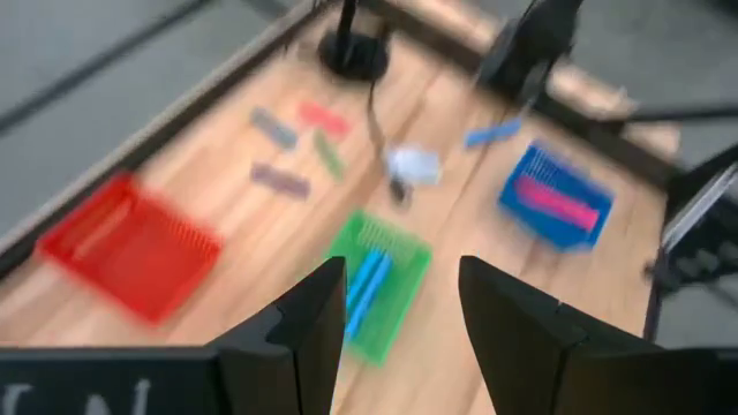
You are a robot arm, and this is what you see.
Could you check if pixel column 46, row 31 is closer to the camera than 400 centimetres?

Yes

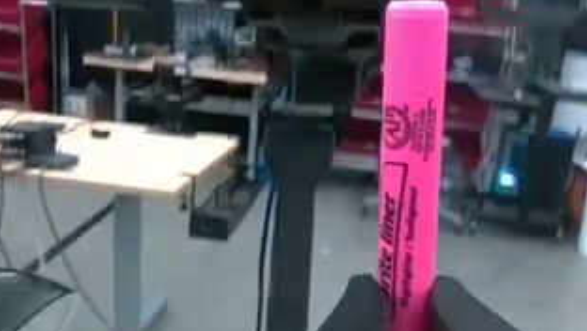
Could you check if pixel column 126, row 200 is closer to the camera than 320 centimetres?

Yes

